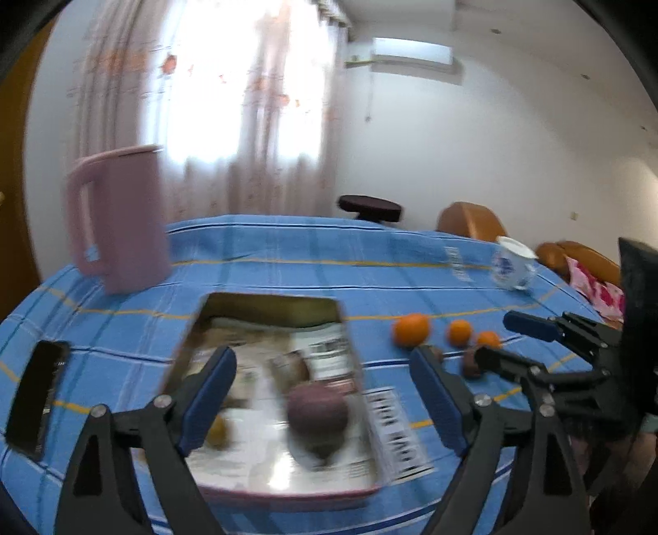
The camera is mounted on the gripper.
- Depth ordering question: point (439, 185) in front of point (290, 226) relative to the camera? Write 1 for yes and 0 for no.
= 0
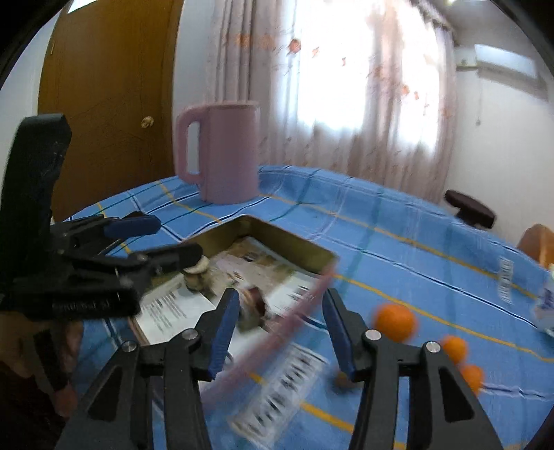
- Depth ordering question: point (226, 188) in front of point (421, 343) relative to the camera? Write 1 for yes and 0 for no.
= 0
